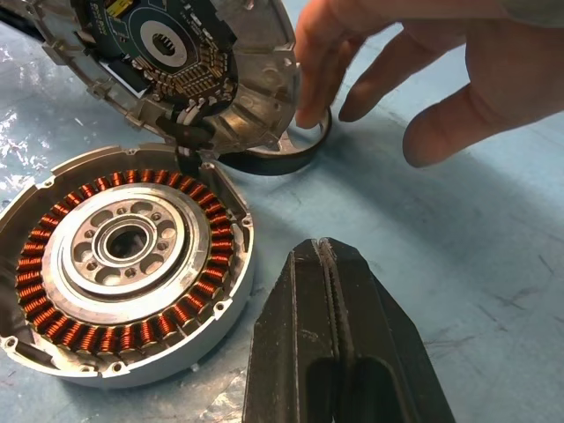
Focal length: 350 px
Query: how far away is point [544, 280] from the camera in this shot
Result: 16.5 cm
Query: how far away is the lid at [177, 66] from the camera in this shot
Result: 11.5 cm
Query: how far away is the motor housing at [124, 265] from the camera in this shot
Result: 12.2 cm
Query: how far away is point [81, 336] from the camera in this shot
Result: 11.3 cm
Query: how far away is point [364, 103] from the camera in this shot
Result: 18.7 cm
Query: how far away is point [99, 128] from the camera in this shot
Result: 21.0 cm
